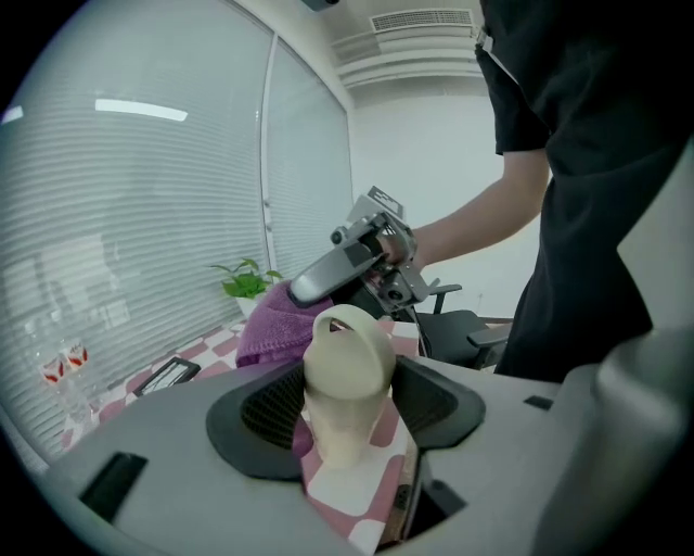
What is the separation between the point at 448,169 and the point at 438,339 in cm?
156.0

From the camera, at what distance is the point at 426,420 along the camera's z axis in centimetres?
6.9

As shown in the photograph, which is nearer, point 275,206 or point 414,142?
point 275,206

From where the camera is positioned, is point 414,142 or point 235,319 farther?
point 414,142

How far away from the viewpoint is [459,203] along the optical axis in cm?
135.2

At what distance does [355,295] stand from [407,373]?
0.11m

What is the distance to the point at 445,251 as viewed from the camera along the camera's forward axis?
0.23m

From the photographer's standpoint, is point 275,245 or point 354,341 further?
point 275,245

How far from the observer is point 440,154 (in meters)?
1.27

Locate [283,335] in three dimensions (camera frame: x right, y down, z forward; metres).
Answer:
(-0.043, 0.039, 0.101)

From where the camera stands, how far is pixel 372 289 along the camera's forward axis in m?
0.20

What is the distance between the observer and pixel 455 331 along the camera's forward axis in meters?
0.80

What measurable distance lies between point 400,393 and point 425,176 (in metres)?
1.82

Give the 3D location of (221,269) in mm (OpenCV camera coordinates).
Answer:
(-459, -25, 506)

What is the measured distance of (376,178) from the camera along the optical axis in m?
1.51

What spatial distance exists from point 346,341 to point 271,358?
4.8 cm

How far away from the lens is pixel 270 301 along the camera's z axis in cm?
11.5
